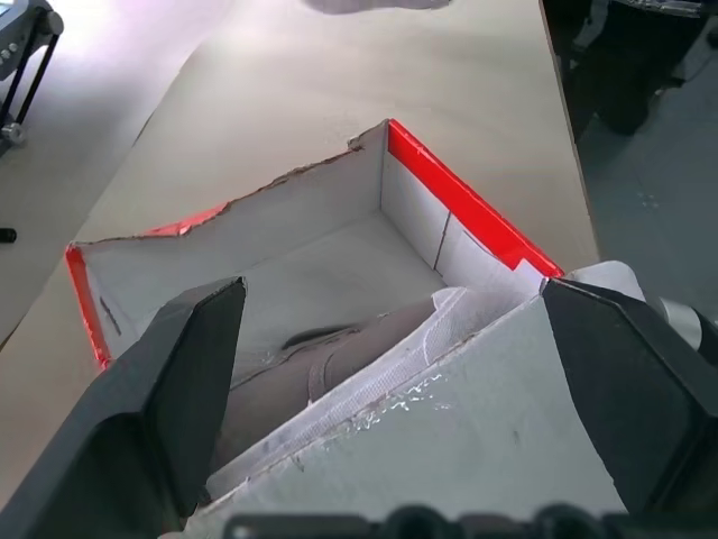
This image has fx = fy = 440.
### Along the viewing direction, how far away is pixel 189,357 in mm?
71 millimetres

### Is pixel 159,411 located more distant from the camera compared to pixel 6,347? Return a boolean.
false

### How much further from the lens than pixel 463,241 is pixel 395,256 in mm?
50 millimetres

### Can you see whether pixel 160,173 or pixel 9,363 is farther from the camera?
pixel 160,173

